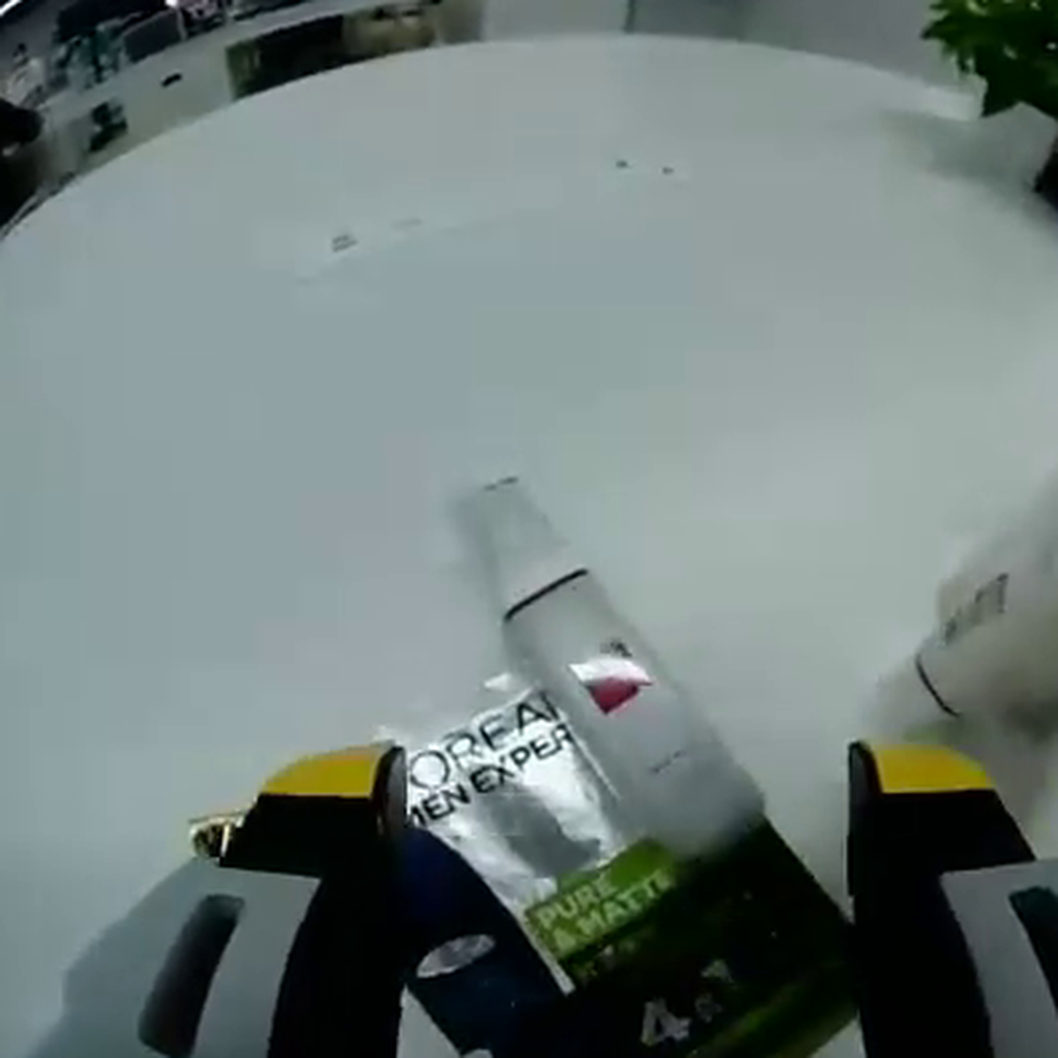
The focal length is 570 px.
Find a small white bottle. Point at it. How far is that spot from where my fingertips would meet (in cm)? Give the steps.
Where the fingertips would meet: at (601, 727), depth: about 12.4 cm
Small white bottle: at (649, 740), depth: about 13.0 cm
Ahead = object depth - fingertip depth = 13.0 - 12.4 = 0.6 cm
Right of the fingertips: about 1.1 cm
Down from the fingertips: about 0.6 cm
Distance = sqrt(ahead^2 + right^2 + down^2) = sqrt(0.6^2 + 1.1^2 + 0.6^2) = 1.4 cm
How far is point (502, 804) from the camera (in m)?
0.142
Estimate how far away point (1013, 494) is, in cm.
22.6
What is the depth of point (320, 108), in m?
0.436
